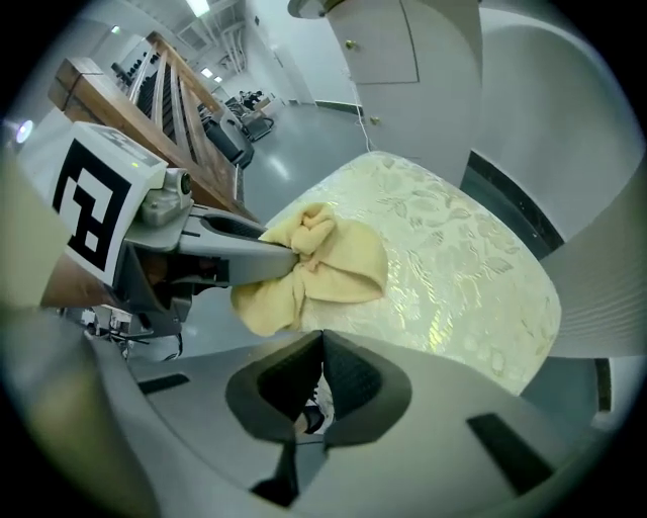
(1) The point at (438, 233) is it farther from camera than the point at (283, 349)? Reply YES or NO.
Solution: YES
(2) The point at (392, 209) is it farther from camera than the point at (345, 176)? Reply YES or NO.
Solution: NO
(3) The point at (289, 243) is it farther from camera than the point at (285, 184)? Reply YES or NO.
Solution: NO
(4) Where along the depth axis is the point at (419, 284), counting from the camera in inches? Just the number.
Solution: 4.5
